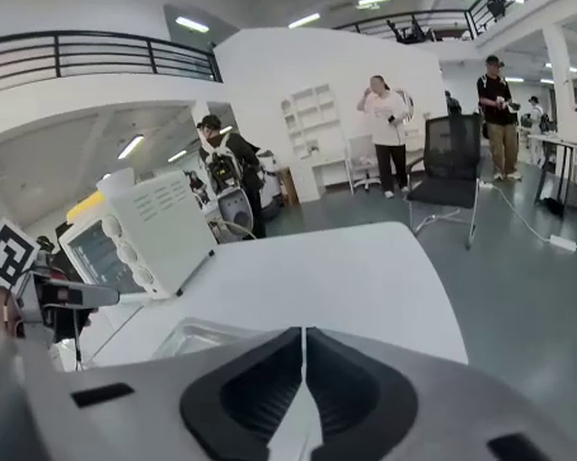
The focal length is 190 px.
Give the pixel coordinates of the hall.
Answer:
[385,131]

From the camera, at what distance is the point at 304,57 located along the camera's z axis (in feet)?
8.903

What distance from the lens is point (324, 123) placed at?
3.173 metres

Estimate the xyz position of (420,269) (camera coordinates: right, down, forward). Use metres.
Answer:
(0.217, 0.065, 0.273)

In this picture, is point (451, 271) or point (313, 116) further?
point (313, 116)

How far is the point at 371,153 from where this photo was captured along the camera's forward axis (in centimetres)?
303.0

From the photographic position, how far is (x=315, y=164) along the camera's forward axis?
3136mm

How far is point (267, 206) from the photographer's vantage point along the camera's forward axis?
10.720 ft

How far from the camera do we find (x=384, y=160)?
2.348 m

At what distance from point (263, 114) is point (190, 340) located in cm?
404.7

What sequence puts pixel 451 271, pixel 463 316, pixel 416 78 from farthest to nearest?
1. pixel 416 78
2. pixel 451 271
3. pixel 463 316

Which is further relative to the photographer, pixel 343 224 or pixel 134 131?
pixel 134 131

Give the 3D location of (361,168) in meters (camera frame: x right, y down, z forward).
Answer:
(1.218, -1.055, 3.005)

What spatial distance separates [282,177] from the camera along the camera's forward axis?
3.434 m

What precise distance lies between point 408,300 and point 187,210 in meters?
0.553

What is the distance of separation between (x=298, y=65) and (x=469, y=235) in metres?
3.662

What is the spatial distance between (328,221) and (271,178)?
5.254ft

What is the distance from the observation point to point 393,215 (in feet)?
6.731
